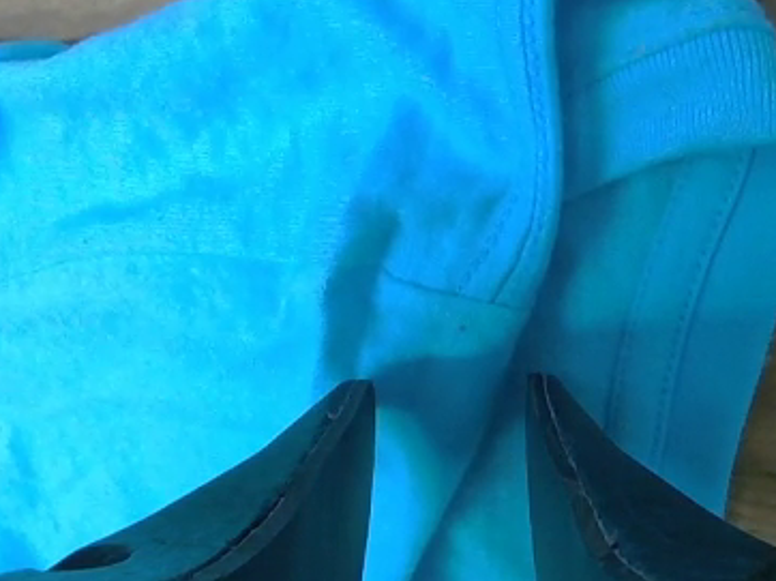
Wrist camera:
Along the gripper's forward direction, how far do the fingertips have left to the cloth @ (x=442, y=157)?
[1] 1.0 cm
[2] 4.6 cm
[3] 2.8 cm
[4] 1.7 cm
-> 3
